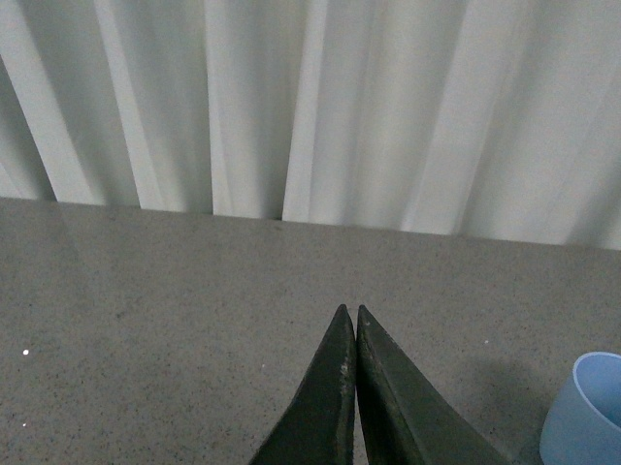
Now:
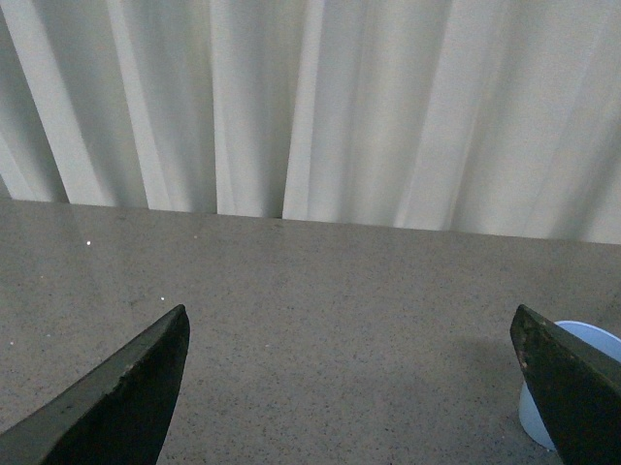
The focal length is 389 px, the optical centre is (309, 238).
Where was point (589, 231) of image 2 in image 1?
[609, 235]
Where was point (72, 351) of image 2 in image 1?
[51, 370]
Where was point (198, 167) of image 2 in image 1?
[193, 164]
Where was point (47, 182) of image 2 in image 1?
[33, 179]
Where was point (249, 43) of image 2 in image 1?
[247, 32]
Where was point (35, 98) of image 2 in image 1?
[16, 89]
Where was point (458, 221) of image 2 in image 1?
[469, 224]
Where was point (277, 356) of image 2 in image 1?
[274, 379]
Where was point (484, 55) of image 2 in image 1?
[504, 48]
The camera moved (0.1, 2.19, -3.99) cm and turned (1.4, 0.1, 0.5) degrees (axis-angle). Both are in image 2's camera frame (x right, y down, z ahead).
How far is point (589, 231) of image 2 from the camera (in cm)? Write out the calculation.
Same point in image 1: (609, 235)
Lens distortion: small
Without the rotation = (609, 235) rotated by (-1.4, -0.1, -0.5) degrees = (608, 242)
Shift in x = 608 - 589 = 19 px
Pixels from centre = 608 - 309 = 299 px
Depth = (focal length * move right - pixels from centre * move ahead) / shift = (389 * 0.1 - 299 * (-3.99)) / 19 = (38.9 - (-1193.01)) / 19 = 1231.91 / 19 = 64.8 cm
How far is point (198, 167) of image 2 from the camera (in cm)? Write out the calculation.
Same point in image 1: (193, 164)
Lens distortion: small
Without the rotation = (193, 164) rotated by (-1.4, -0.1, -0.5) degrees = (192, 175)
Shift in y = 175 - 167 = 8 px, too small to triangulate
Depth by eye ~ 70.2 cm
